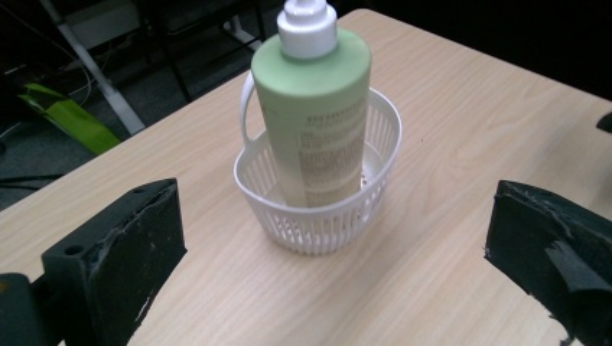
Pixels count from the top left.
### What is the direct line distance between the spot at (x=345, y=142) and the spot at (x=188, y=20), in meters?
Best guess: 1.117 m.

### Tell me the distance from the viewpoint to the white basket at (x=318, y=216). [meters]
Approximately 0.247 m.

### Find the real distance, not the image one, between the spot at (x=217, y=304) and the white basket at (x=318, y=216). [meters]
That's roughly 0.140 m.

### I'd like the distance from the camera to the bottle at (x=312, y=118). [meters]
Approximately 0.196 m.

### Does the spot at (x=95, y=228) appear deeper in the image than the spot at (x=188, y=20)? (Y/N)
N.

